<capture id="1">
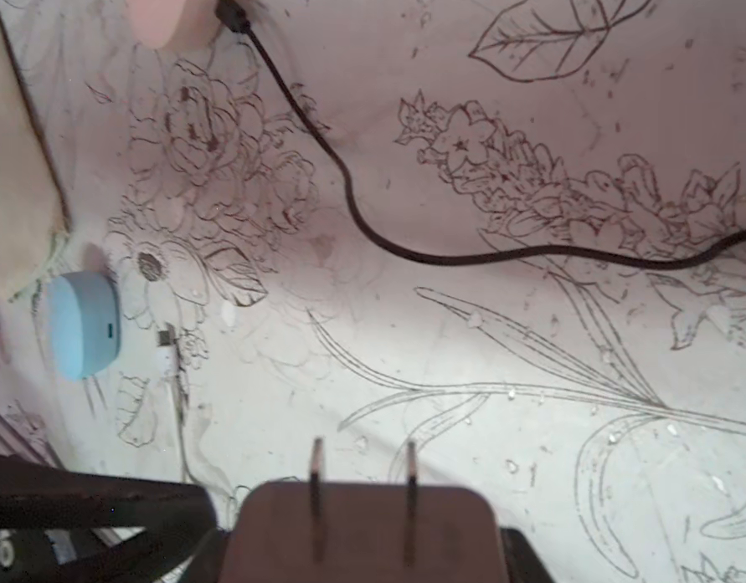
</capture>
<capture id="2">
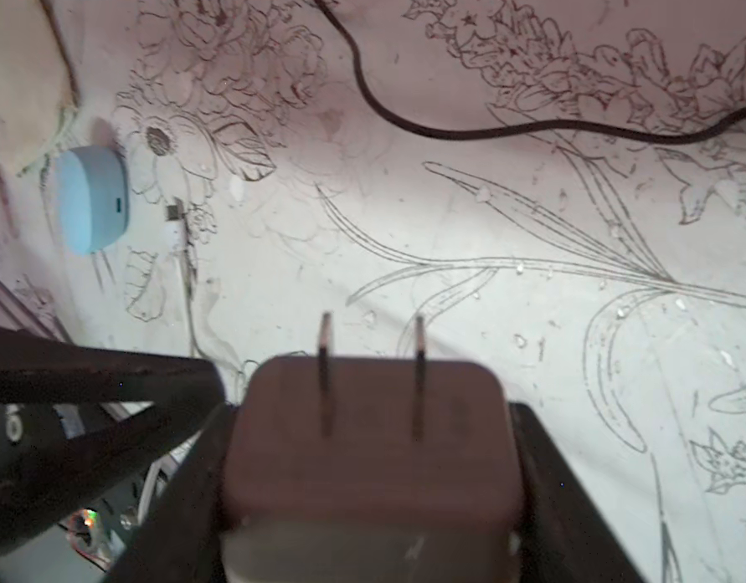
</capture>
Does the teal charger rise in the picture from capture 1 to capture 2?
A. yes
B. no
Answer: A.
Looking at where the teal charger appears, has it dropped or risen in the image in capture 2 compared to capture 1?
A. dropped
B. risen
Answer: B.
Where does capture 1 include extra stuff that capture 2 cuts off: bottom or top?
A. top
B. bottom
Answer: A.
